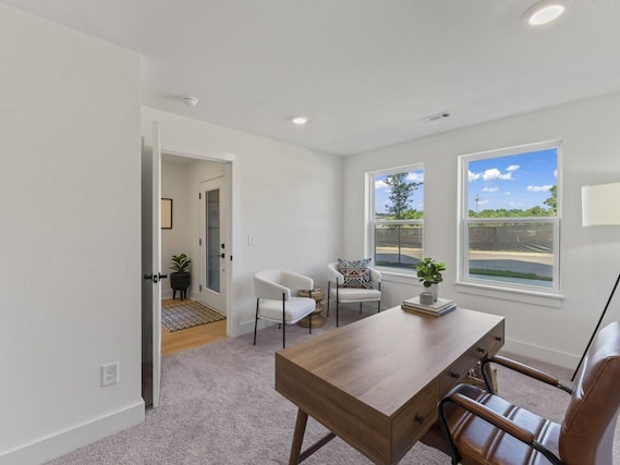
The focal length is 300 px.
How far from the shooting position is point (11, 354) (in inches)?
57.4

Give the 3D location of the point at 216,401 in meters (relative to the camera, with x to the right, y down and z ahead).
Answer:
(-0.69, 1.24, 2.15)

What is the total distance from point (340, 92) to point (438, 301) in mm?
1803

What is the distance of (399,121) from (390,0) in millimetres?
1752

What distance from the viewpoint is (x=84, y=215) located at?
167 cm

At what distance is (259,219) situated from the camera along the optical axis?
141 inches

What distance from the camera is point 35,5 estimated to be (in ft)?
4.73

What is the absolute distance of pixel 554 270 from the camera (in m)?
2.92

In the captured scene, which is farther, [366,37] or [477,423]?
[366,37]

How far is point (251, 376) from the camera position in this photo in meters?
2.52

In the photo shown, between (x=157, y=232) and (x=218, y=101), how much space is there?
1.31 metres

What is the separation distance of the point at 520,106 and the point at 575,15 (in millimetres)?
1298

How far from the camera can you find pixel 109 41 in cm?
173

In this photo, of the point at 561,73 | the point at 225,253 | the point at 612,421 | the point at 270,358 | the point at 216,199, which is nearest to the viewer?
the point at 612,421

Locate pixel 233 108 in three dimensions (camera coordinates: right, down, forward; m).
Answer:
(-0.71, -1.15, 2.73)

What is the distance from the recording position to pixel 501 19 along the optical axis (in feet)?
5.31

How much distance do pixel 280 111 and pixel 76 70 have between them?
160cm

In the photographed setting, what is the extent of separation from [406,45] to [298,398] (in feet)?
6.66

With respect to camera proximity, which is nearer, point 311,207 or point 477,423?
point 477,423

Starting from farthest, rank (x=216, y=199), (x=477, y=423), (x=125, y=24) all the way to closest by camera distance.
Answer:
1. (x=216, y=199)
2. (x=125, y=24)
3. (x=477, y=423)

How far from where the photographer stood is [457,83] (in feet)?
7.60

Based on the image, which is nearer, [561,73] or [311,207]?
[561,73]

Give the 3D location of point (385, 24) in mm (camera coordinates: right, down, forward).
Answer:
(406, -1133, 1643)
